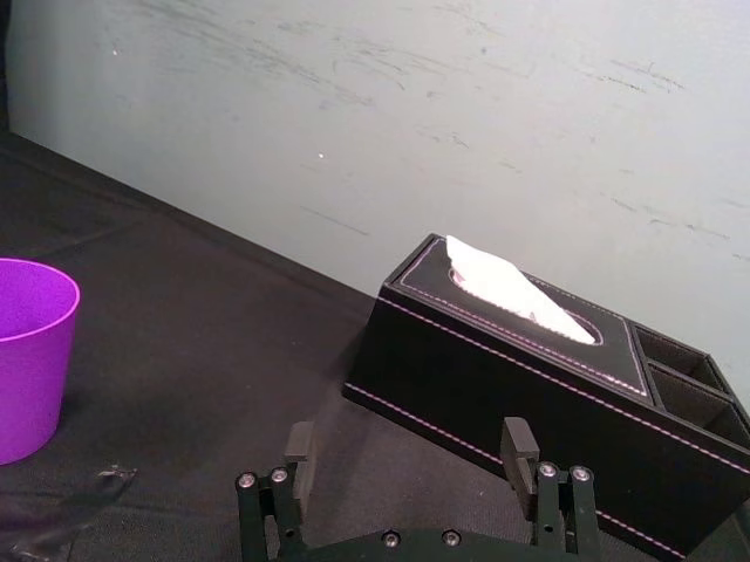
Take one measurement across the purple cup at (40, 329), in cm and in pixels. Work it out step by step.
Physical size ≈ 8.9 cm
Edge pixels: (40, 264), (40, 447)
Apparent size = 447 − 264 = 183 px
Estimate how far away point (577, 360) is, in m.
0.28
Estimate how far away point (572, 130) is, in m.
0.57
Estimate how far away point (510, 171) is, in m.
0.61
